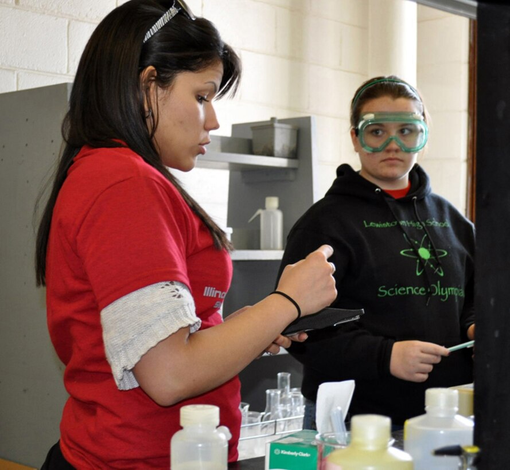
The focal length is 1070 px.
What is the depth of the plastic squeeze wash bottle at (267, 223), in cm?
300.1
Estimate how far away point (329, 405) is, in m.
1.395
